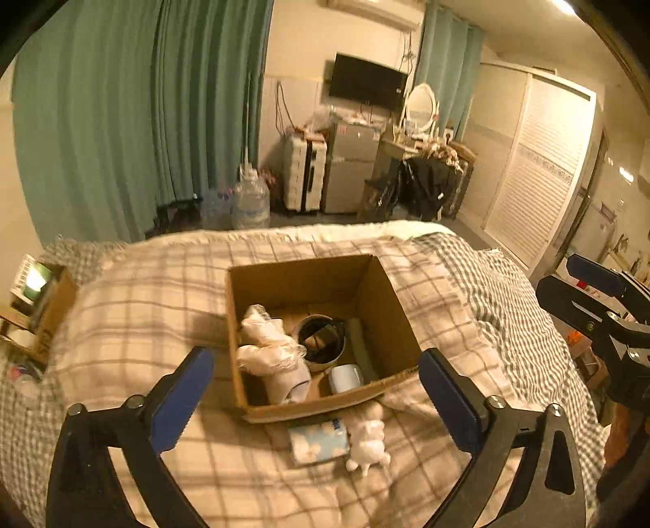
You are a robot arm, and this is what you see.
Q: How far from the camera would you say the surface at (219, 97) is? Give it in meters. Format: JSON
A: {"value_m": 1.25}
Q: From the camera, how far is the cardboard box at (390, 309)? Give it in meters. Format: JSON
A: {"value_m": 0.31}
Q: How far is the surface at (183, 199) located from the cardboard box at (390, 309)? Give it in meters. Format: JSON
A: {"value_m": 1.91}
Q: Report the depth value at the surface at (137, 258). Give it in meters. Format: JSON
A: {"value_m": 0.37}
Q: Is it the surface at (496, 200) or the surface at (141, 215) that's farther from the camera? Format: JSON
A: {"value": "surface at (496, 200)"}
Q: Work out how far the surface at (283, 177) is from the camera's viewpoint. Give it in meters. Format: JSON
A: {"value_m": 1.74}
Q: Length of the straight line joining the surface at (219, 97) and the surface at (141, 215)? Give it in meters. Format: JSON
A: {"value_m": 0.94}
